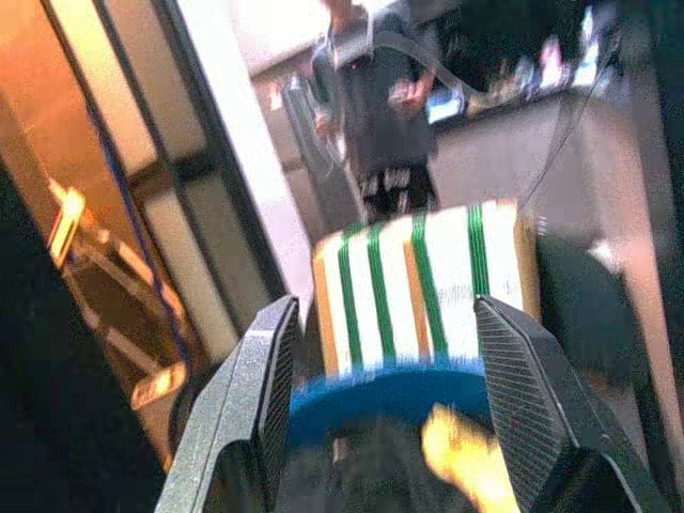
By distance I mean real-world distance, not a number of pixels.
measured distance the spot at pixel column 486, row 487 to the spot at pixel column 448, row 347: 14.9 centimeters
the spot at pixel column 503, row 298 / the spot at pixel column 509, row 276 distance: 2.3 centimeters
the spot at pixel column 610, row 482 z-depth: 6.4 centimeters
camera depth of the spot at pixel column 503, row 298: 42.2 centimeters
